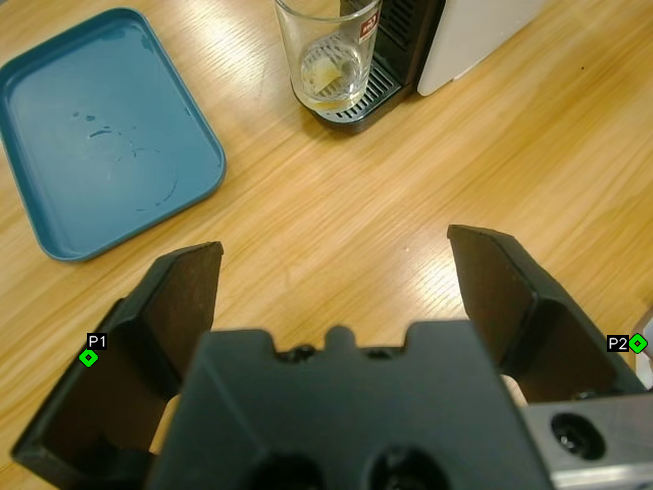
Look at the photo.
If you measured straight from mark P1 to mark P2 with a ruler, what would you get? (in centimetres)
Best guess: 35.3 cm.
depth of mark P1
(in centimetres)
Mark P1 sits about 6.3 cm away.
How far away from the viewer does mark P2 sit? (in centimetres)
Mark P2 sits about 24.2 cm away.
